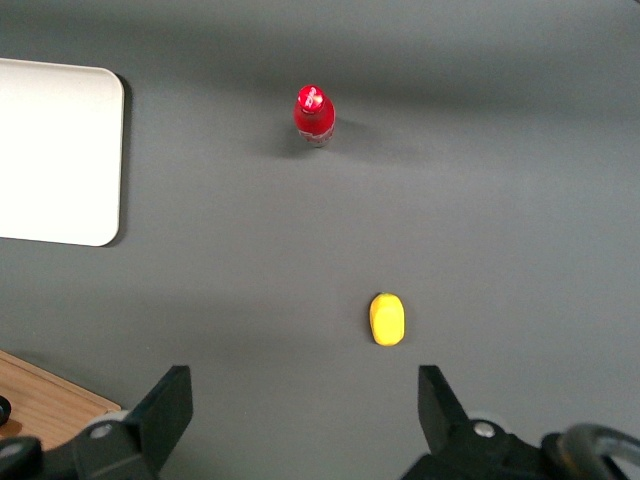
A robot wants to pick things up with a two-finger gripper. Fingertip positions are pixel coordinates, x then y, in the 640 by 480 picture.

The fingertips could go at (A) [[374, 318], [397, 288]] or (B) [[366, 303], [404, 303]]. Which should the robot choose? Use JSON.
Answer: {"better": "B", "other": "finger_hits_object"}

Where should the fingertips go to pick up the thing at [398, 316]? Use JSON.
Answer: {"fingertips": [[363, 317], [407, 316]]}

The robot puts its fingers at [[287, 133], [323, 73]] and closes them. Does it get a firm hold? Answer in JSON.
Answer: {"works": true}

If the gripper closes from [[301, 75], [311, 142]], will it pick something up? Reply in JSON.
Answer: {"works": true}

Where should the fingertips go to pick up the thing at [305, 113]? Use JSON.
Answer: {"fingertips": [[283, 101], [341, 117]]}

